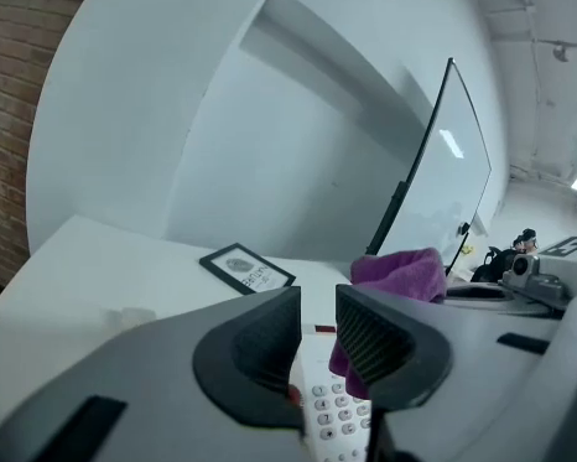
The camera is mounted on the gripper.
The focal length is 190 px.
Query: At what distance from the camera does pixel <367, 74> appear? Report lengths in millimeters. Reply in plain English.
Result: Measured from the camera, pixel <367, 74> is 499 millimeters away.
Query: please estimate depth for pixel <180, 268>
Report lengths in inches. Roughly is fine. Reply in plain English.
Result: The camera is separated from pixel <180, 268> by 16 inches.
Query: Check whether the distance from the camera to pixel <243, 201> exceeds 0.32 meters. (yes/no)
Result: yes
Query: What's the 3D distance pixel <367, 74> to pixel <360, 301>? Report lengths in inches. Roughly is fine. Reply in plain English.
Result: Taking depth into account, pixel <367, 74> and pixel <360, 301> are 30 inches apart.
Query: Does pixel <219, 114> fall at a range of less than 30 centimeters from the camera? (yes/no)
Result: no
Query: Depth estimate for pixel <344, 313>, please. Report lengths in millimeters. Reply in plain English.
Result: The z-distance from the camera to pixel <344, 313> is 110 millimeters.
